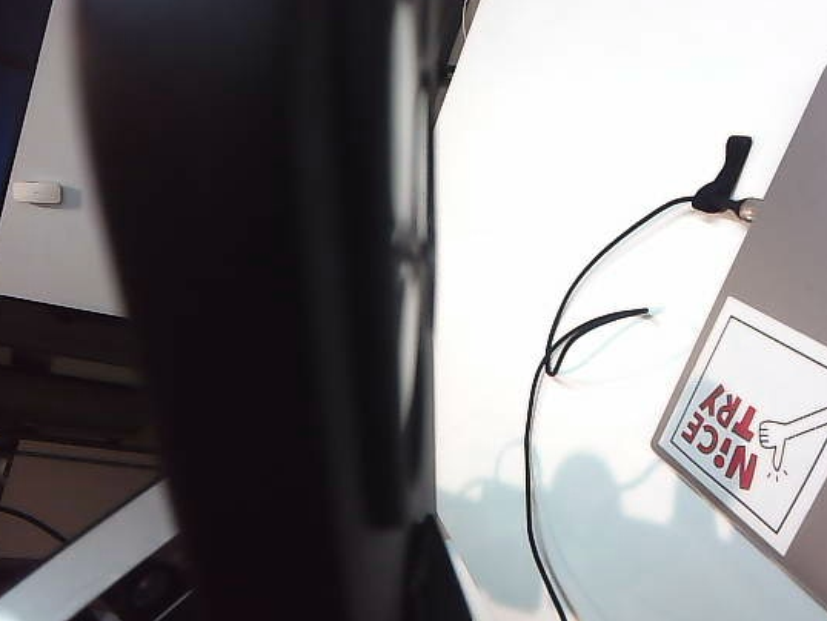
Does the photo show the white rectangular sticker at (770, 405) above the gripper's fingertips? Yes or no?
yes
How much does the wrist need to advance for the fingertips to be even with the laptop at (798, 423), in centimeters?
about 17.8 centimeters
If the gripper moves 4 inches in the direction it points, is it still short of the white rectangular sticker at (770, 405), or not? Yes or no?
yes
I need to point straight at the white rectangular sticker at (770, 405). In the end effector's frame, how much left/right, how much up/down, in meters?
right: 0.156 meters, then down: 0.145 meters
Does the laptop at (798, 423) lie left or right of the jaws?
right
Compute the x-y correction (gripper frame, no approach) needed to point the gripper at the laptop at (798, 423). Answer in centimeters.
right: 16.2 centimeters, then down: 14.2 centimeters
